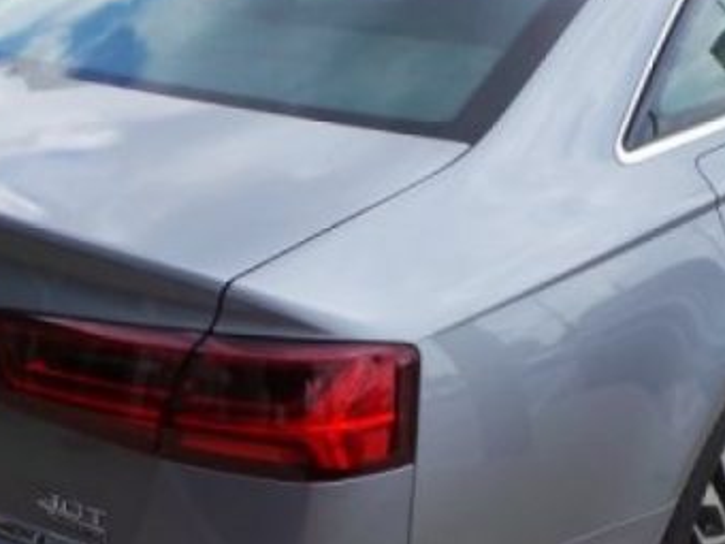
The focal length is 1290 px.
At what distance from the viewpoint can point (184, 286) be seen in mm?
1583

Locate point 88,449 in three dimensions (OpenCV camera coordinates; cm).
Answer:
(-35, 23, 165)

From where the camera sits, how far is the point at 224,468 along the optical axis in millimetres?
1578

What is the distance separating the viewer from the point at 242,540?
5.22 ft

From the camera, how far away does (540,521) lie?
178cm

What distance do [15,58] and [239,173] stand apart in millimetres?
777

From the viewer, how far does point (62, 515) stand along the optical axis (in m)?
1.70

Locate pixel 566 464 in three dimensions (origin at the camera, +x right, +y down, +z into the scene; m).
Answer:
(0.28, 0.27, 1.79)

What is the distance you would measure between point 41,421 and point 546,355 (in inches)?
26.6

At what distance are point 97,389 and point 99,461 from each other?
105 mm

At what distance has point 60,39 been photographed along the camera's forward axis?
244 centimetres

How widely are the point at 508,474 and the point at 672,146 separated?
0.69 metres

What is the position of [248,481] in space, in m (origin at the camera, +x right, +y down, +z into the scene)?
(-0.14, 0.26, 1.57)

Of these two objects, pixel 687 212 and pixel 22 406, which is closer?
pixel 22 406

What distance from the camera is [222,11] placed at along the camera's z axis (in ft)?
7.97

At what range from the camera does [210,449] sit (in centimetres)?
158

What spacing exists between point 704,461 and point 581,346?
45 centimetres

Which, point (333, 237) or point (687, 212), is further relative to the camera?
point (687, 212)

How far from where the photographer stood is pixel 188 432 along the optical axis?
1576 millimetres

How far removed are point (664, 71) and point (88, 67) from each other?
0.99 meters
